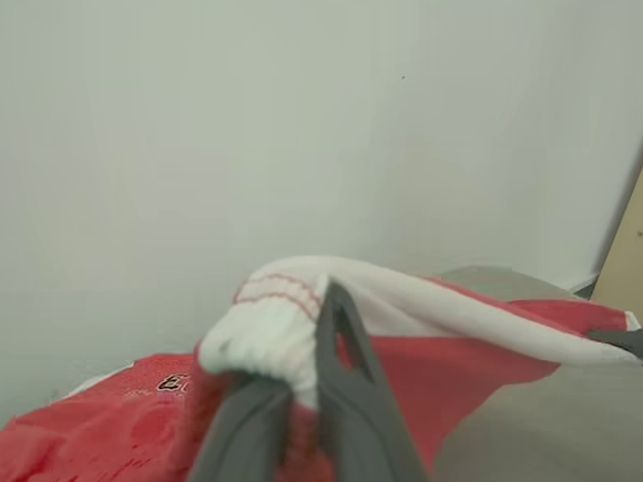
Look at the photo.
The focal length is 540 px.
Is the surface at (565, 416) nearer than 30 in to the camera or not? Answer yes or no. yes
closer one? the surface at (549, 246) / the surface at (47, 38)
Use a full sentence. Between the surface at (549, 246) and the surface at (47, 38), the lens is nearest to the surface at (47, 38).
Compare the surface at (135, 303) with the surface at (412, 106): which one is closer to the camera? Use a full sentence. Out of the surface at (135, 303) and the surface at (412, 106), closest to the camera is the surface at (135, 303).
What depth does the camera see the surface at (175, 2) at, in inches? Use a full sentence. From where the picture was taken, the surface at (175, 2) is about 16.9 in away.
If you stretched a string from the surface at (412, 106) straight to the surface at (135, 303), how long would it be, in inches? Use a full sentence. The estimated distance from the surface at (135, 303) to the surface at (412, 106) is 15.6 in.
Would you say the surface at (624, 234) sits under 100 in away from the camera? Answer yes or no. yes
